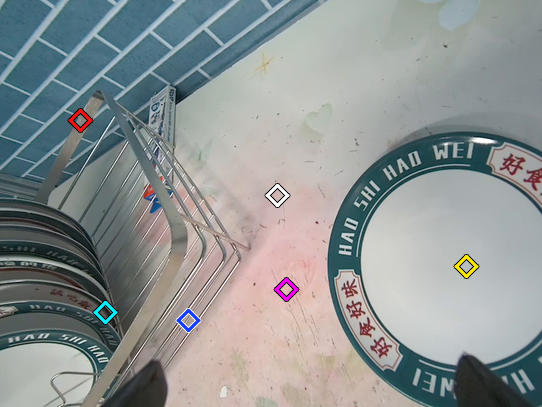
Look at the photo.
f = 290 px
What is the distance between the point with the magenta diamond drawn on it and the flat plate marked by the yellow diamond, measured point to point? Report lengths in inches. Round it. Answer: 6
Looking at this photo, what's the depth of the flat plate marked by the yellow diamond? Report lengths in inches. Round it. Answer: 8
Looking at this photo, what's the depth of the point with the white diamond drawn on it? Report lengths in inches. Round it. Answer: 13
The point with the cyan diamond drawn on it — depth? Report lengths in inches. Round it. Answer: 15
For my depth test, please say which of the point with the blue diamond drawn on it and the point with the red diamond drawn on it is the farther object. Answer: point with the red diamond drawn on it
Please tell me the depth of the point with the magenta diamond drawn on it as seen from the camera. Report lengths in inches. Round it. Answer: 12
